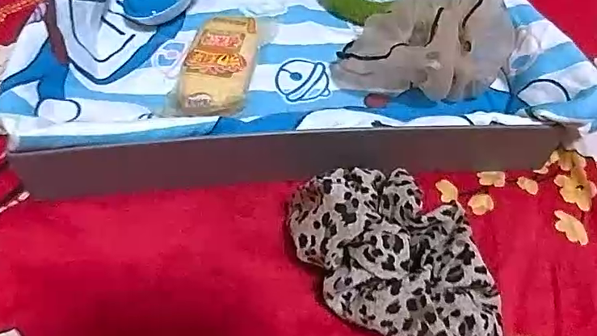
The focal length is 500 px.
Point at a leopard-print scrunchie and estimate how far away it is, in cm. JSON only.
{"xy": [406, 271], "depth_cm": 19.8}
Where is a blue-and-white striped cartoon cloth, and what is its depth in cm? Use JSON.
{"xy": [97, 82], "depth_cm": 28.7}
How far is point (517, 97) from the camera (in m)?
0.27
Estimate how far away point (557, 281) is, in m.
0.23
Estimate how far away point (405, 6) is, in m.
0.29
